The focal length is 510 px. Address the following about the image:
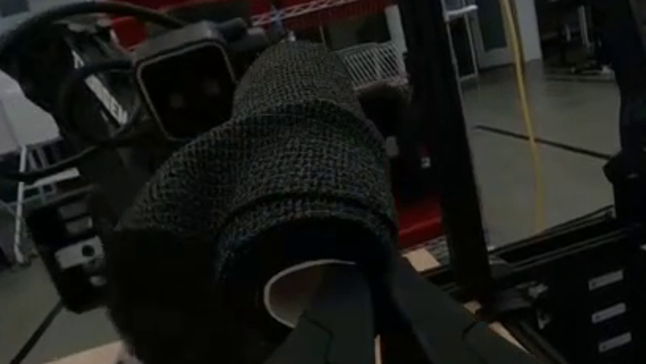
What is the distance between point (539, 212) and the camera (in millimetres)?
2714

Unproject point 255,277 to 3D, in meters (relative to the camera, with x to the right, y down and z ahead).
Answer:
(-0.013, 0.019, 0.103)

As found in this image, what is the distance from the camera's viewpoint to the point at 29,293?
147.34 inches

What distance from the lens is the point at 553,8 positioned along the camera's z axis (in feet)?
16.668

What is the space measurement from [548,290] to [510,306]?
83mm

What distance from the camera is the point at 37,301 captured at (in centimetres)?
354.8

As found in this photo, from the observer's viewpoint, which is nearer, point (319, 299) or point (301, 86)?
point (319, 299)

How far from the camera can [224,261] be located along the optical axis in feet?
0.348

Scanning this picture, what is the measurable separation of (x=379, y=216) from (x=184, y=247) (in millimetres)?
47

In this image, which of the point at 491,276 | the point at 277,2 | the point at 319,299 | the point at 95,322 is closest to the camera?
the point at 319,299

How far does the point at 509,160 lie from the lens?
3710 millimetres

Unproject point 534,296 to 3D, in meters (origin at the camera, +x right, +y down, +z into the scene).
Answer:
(0.255, 0.139, 0.606)

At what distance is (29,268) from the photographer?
4373mm

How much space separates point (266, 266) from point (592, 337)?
649 millimetres

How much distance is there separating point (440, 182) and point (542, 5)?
526.5 centimetres

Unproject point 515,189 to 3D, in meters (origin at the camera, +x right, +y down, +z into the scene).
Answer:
(1.199, 0.045, 3.152)

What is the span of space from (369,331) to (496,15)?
222.06 inches

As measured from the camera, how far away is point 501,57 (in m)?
5.221

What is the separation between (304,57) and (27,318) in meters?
3.732

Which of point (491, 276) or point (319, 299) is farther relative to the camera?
point (491, 276)

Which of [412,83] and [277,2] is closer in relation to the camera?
[412,83]

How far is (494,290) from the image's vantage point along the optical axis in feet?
1.950

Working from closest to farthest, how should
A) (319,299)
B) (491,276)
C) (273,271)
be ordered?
1. (319,299)
2. (273,271)
3. (491,276)
